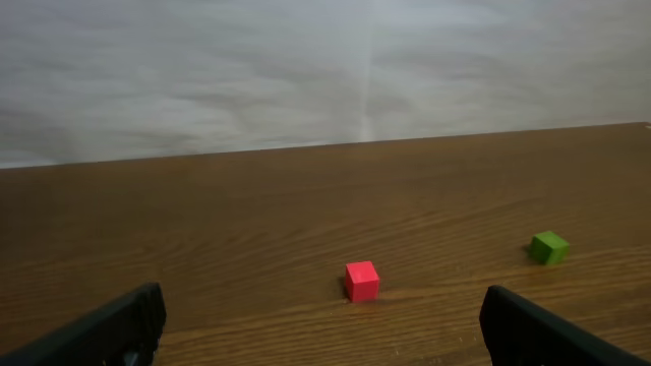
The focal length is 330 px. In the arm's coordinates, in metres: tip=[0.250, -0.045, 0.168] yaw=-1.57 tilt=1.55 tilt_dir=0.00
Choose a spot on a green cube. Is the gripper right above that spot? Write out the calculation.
Green cube: at (547, 248)
Going straight down, the gripper lands: below the image
Gap right in the image: about 0.245 m
Gap up in the image: about 0.236 m
Image right, in the arm's axes = (cos(yaw), sin(yaw)) = (cos(-1.57), sin(-1.57)) = (0.001, -1.000)
Image up, in the arm's axes = (-sin(yaw), cos(yaw)) = (1.000, 0.001)
Move = gap right * image right + gap up * image up = 0.245 * (0.001, -1.000) + 0.236 * (1.000, 0.001) = (0.236, -0.245) m
Goal = tip + move = (0.250, -0.045) + (0.236, -0.245) = (0.486, -0.290) m
Distance to move = sqrt(0.236^2 + (-0.245)^2) = 0.340 m
Lined up (within 0.02 m)? 0.340 >= 0.02, so no
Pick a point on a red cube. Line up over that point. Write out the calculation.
Red cube: at (362, 280)
Going straight down, the gripper lands: below the image
Gap right in the image: about 0.035 m
Gap up in the image: about 0.167 m
Image right, in the arm's axes = (cos(yaw), sin(yaw)) = (cos(-1.57), sin(-1.57)) = (0.001, -1.000)
Image up, in the arm's axes = (-sin(yaw), cos(yaw)) = (1.000, 0.001)
Move = gap right * image right + gap up * image up = 0.035 * (0.001, -1.000) + 0.167 * (1.000, 0.001) = (0.167, -0.035) m
Goal = tip + move = (0.250, -0.045) + (0.167, -0.035) = (0.417, -0.080) m
Distance to move = sqrt(0.167^2 + (-0.035)^2) = 0.171 m
Already lined up (within 0.02 m)? 0.171 >= 0.02, so no
